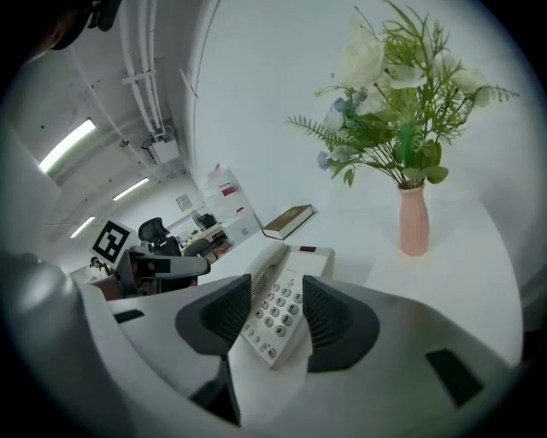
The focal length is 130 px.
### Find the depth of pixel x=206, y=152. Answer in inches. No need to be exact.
The camera sees pixel x=206, y=152 at a depth of 59 inches.

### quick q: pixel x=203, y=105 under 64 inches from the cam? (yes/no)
Yes

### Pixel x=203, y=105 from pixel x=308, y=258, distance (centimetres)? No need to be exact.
The segment joining pixel x=203, y=105 and pixel x=308, y=258 has a length of 146 centimetres.

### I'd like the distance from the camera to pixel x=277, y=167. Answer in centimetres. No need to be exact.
The distance from the camera to pixel x=277, y=167 is 65 centimetres.

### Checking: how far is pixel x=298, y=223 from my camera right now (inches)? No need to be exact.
The estimated depth of pixel x=298, y=223 from the camera is 22 inches.

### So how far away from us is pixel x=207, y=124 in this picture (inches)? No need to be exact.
The distance between the lens and pixel x=207, y=124 is 41 inches.

